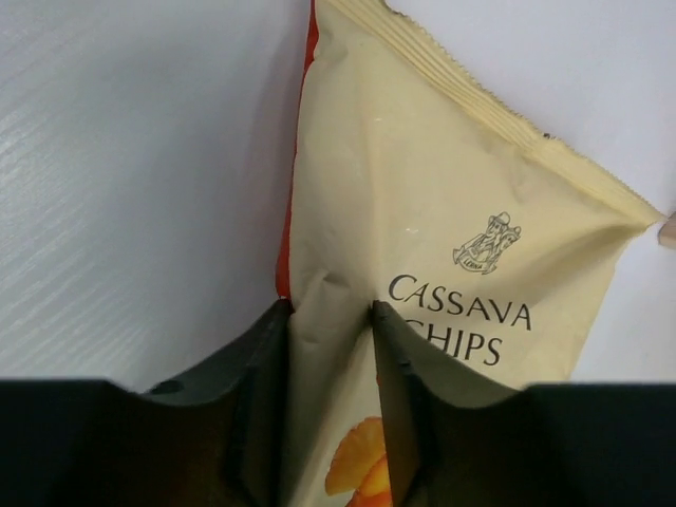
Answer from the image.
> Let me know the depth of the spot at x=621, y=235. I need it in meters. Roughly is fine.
0.20 m
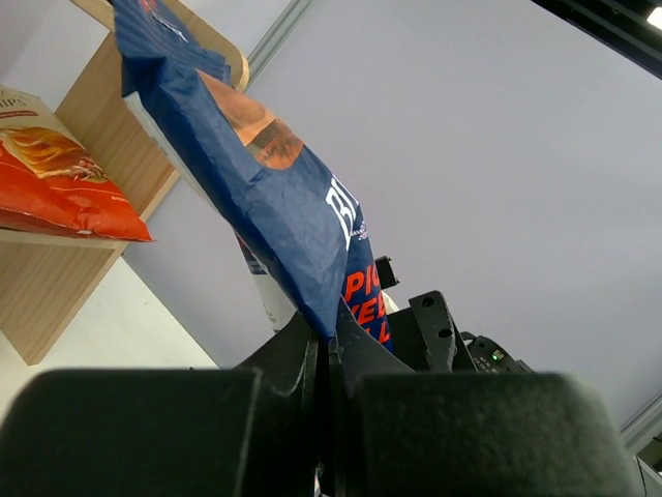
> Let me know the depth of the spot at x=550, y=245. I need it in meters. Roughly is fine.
0.74 m
